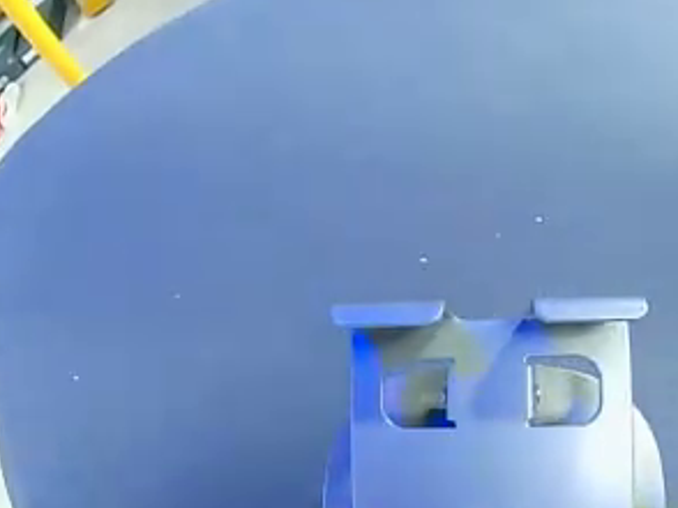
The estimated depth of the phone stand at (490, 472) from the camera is nine centimetres.
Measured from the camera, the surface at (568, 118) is twenty-five centimetres away.
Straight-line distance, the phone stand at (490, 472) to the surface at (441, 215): seventeen centimetres.
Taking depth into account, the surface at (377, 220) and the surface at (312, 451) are twelve centimetres apart.
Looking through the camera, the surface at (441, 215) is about twenty-four centimetres away.
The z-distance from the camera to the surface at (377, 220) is twenty-five centimetres.
